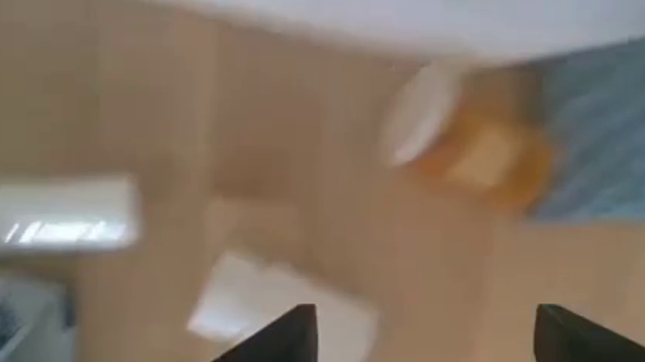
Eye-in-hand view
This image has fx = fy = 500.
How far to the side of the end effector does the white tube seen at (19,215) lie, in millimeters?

142 millimeters left

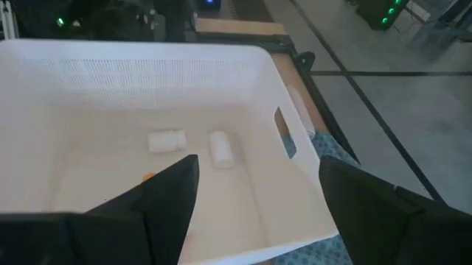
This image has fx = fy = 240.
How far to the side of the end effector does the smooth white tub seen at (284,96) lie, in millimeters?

57 millimeters right

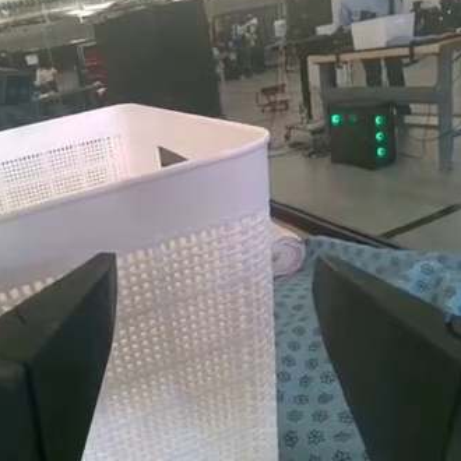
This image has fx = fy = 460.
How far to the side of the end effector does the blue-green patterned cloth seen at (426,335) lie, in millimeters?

26 millimeters right

